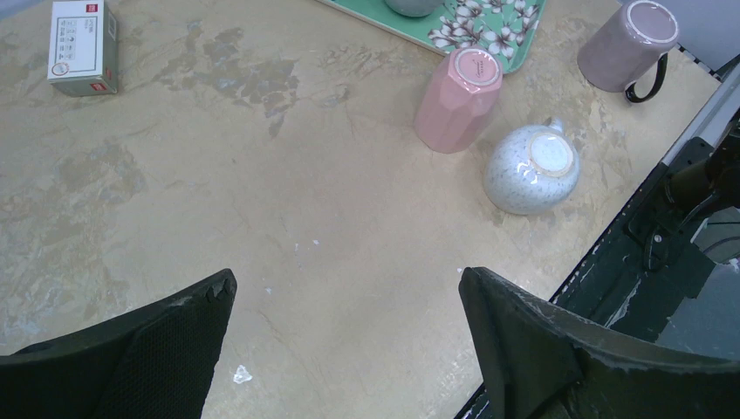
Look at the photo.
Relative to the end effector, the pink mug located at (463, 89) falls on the right.
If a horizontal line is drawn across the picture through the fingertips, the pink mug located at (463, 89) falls above it.
